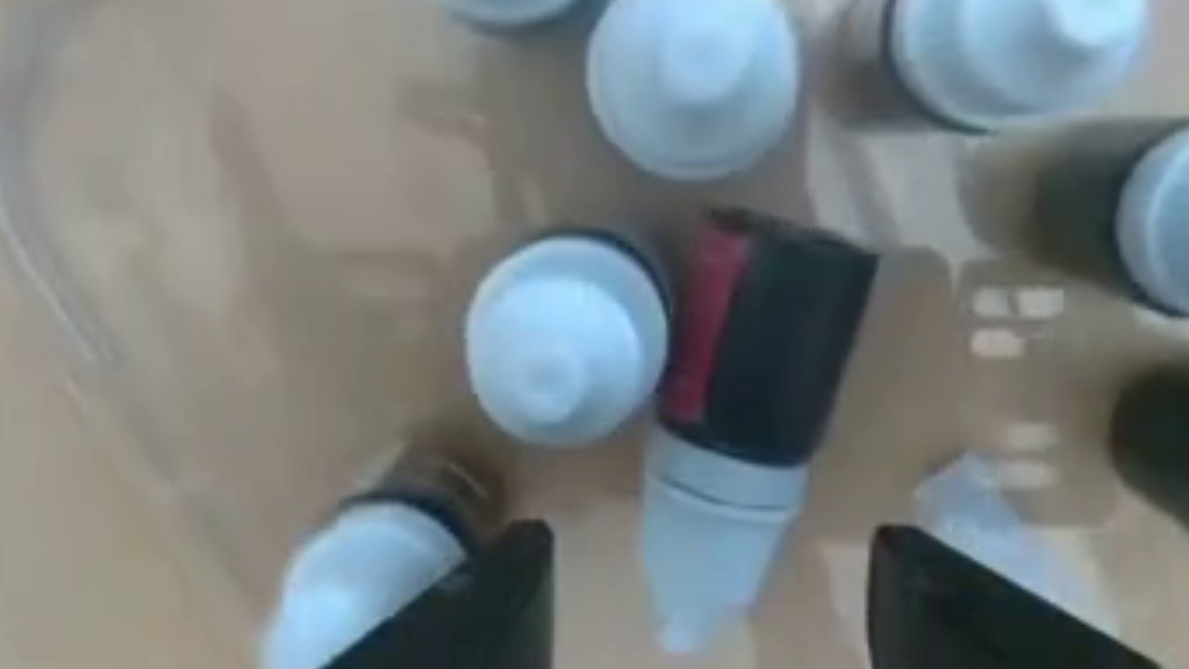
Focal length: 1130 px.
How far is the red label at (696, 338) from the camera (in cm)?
11.1
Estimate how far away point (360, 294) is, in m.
0.135
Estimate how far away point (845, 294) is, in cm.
11.2
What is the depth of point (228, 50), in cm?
12.9
